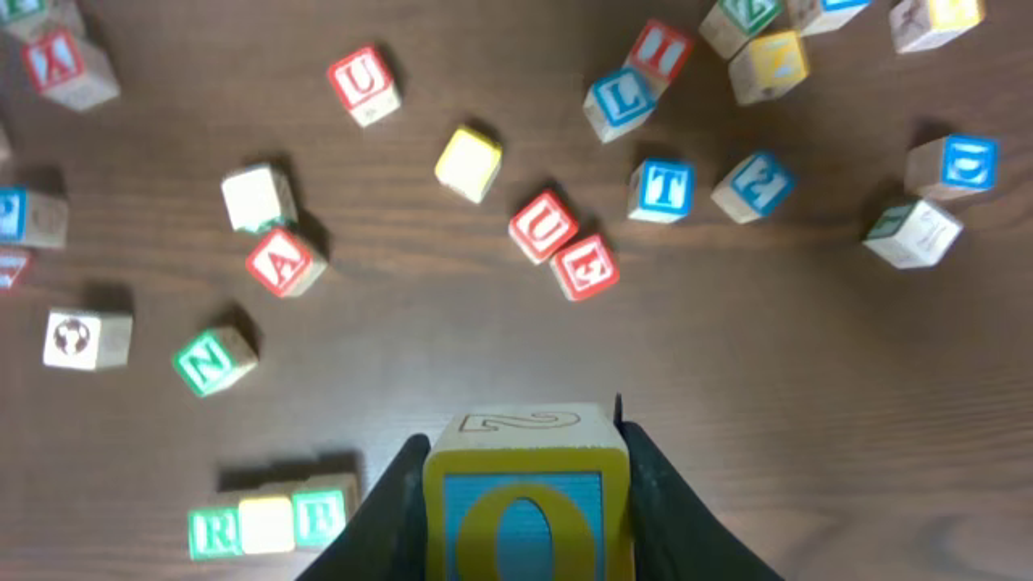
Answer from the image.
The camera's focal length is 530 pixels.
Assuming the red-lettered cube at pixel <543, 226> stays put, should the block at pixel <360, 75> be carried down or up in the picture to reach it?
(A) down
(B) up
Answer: A
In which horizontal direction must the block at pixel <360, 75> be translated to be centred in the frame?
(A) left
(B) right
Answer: B
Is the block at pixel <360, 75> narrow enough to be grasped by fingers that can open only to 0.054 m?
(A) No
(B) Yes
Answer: B
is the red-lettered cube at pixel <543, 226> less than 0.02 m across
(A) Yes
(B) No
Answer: B
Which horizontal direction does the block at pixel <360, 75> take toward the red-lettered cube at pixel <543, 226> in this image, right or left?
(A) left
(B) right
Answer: B
